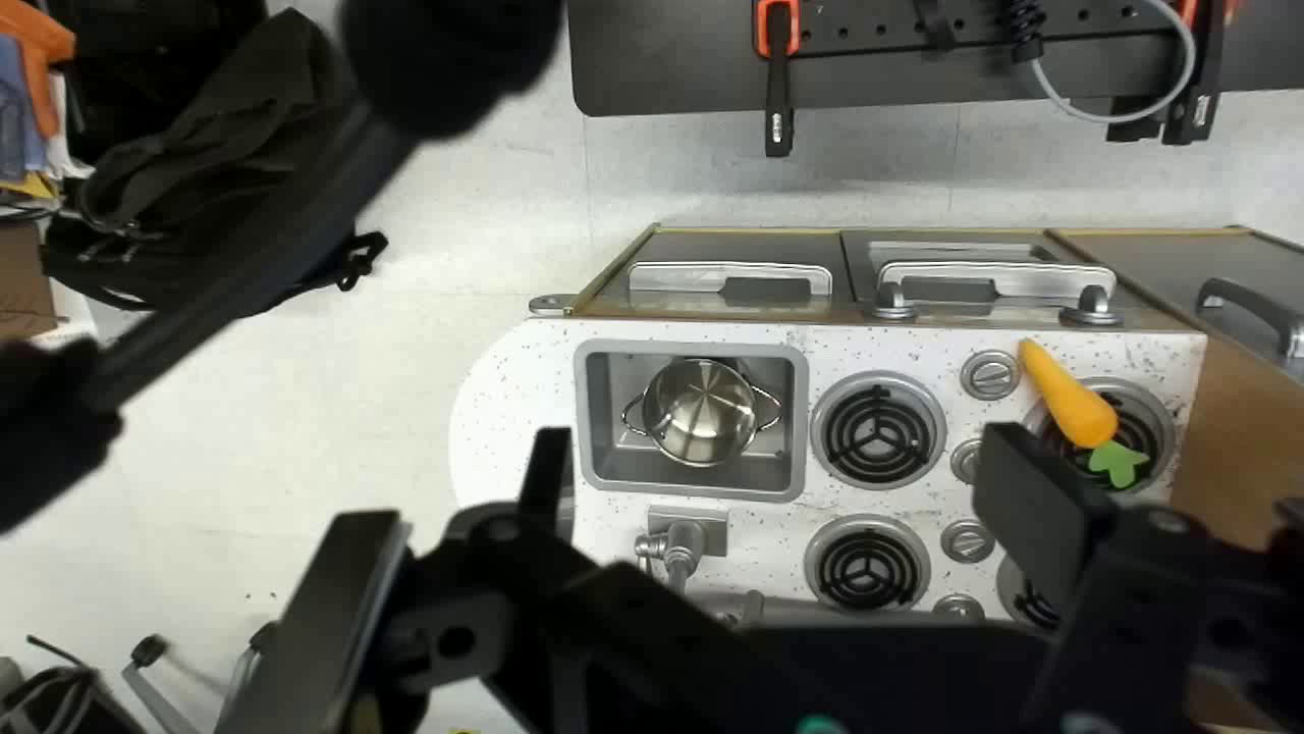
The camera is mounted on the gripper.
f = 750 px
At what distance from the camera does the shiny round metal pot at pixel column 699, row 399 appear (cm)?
85.3 cm
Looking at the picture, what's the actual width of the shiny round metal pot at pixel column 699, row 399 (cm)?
13.2 cm
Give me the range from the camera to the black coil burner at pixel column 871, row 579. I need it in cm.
83.7 cm
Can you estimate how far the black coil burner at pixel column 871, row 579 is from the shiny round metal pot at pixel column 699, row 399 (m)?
0.279 m
